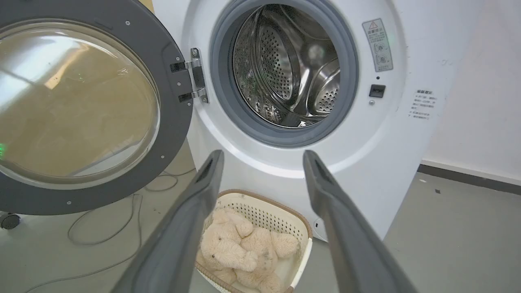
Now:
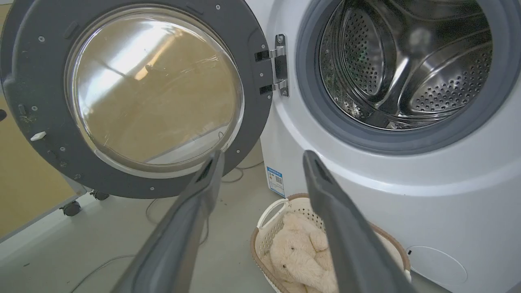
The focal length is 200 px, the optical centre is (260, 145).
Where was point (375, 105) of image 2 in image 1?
[290, 108]
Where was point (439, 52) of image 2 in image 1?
[330, 64]
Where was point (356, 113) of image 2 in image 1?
[275, 115]
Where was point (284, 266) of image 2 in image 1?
[213, 256]
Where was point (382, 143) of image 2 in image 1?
[284, 139]
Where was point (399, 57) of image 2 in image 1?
[303, 68]
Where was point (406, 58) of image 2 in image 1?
[308, 69]
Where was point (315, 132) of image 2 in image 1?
[234, 134]
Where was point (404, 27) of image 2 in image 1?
[304, 43]
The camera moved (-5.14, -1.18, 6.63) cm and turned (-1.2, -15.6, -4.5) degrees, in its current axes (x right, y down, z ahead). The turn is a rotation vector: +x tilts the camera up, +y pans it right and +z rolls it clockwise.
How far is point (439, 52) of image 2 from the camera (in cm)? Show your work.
In image 1: (330, 64)
Lens distortion: too large to triangulate
Depth by eye ~ 53.3 cm
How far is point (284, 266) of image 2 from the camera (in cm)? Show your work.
In image 1: (213, 256)
Lens distortion: small
Without the rotation = (213, 256) rotated by (1.2, 15.6, 4.5) degrees = (260, 246)
Shift in x = 260 - 284 = -24 px
Pixels from centre = 260 - 260 = 0 px
Depth = (focal length * move right - pixels from centre * move ahead) / shift = (200 * (-5.14) - 0 * 6.63) / (-24) = (-1028 - 0) / (-24) = -1028 / (-24) = 42.8 cm
